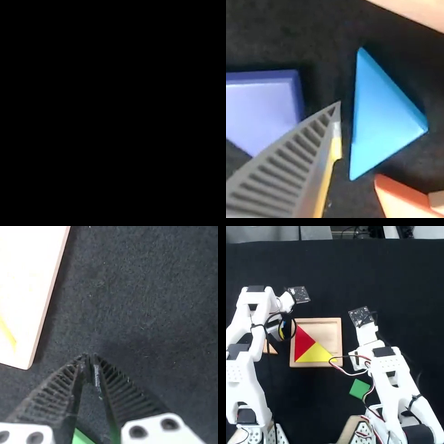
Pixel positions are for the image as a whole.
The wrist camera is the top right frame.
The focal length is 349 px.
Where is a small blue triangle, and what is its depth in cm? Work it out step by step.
Position in the image: (382, 109)
Edges: (352, 113), (427, 118)
Span in pixels = √((427 - 352)² + (118 - 113)²) = 75 px
True span ≈ 2.6 cm
Distance from the camera = focal length · true span / span in pixels = 349 · 2.6 / 75 = 12.1 cm
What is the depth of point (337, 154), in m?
0.121
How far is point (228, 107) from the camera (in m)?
0.117
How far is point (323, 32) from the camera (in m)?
0.111
